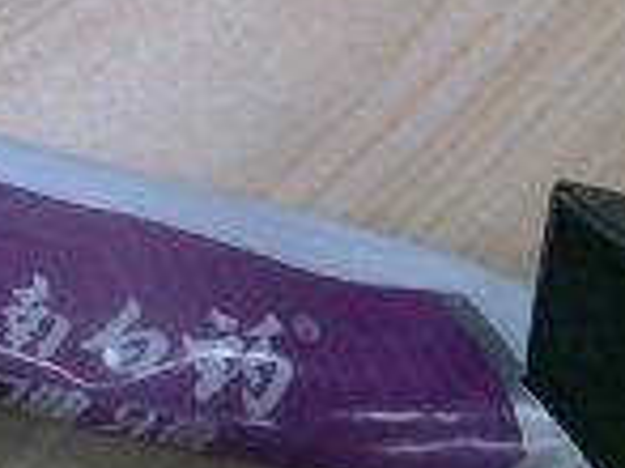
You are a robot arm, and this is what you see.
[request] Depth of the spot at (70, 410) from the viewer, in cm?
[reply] Approximately 9.0 centimeters.
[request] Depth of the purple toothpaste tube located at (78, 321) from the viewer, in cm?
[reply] Approximately 8.9 centimeters.
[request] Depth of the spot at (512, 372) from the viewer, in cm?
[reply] Approximately 10.4 centimeters.
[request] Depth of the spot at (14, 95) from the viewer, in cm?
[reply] Approximately 13.5 centimeters.
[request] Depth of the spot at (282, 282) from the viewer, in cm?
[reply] Approximately 9.8 centimeters.
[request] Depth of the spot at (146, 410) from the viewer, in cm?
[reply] Approximately 9.1 centimeters.
